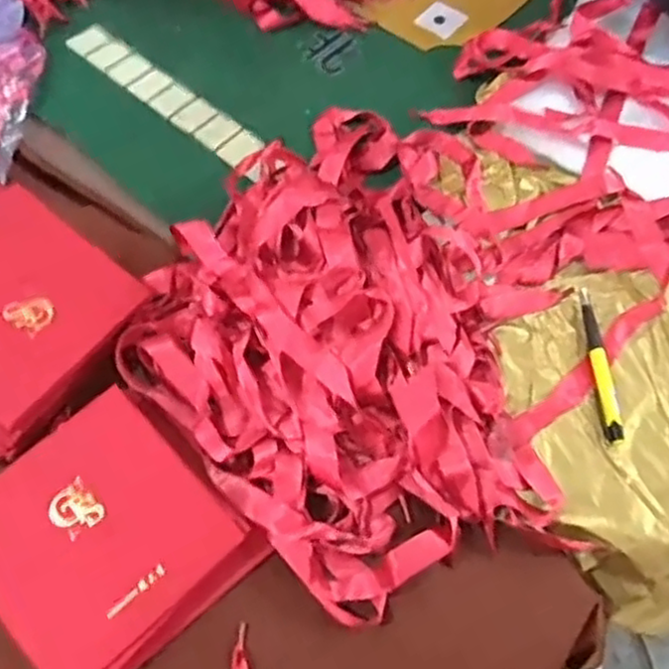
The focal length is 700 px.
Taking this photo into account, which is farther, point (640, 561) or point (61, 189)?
point (61, 189)

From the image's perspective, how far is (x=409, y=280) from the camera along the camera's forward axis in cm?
50.9

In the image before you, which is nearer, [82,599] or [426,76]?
[82,599]

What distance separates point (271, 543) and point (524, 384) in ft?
0.730

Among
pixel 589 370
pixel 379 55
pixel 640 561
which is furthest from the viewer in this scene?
pixel 379 55

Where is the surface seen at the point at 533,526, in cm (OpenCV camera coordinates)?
(13.8, 13.4, 49.0)

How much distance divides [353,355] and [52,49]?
1.585ft

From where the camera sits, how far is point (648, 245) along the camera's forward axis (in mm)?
576

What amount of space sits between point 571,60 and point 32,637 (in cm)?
64.4

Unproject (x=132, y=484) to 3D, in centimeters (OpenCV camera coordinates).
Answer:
(-13.3, 9.9, 46.6)

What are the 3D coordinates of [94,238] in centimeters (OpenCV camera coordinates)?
(-20.2, -8.1, 59.3)

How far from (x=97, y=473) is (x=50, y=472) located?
0.031 metres

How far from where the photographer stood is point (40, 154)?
25.06 inches

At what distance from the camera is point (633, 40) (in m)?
0.708

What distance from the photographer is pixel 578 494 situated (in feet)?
1.639

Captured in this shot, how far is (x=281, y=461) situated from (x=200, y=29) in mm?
504

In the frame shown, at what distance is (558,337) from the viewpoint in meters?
0.557

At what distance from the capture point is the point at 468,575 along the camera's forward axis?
1.570 ft

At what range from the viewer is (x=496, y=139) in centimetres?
64.3

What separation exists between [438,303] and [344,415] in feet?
0.363

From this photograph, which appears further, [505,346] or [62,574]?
[505,346]

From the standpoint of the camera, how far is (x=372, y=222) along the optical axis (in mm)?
557

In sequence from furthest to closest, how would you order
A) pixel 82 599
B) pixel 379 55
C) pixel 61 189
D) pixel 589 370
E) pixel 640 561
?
pixel 379 55 > pixel 61 189 > pixel 589 370 > pixel 640 561 > pixel 82 599
